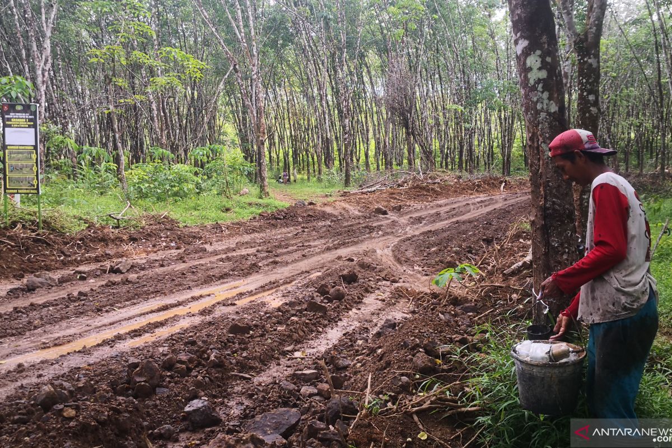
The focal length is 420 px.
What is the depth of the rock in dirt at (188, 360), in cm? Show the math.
Opposite edges: (176, 360), (197, 360)
Real span: about 17.0 cm
Span in pixels = 197 - 176 = 21 px
Distance from the camera = focal length * real span / span in pixels = 420 * 17.0 / 21 = 340.0 cm
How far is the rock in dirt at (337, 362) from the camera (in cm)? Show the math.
Opposite edges: (328, 355), (349, 367)
Real span: about 20.3 cm
Span in pixels = sqrt((349 - 328)^2 + (367 - 355)^2) = 24 px
Distance from the camera = focal length * real span / span in pixels = 420 * 20.3 / 24 = 355.2 cm
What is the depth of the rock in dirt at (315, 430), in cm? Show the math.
Opposite edges: (303, 429), (326, 429)
Real span: about 13.8 cm
Span in pixels = 326 - 303 = 23 px
Distance from the camera = focal length * real span / span in pixels = 420 * 13.8 / 23 = 252.0 cm
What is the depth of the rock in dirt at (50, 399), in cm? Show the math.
Opposite edges: (37, 405), (65, 391)
Real span: about 21.3 cm
Span in pixels = sqrt((65 - 37)^2 + (405 - 391)^2) = 31 px
Distance from the camera = focal length * real span / span in pixels = 420 * 21.3 / 31 = 288.6 cm
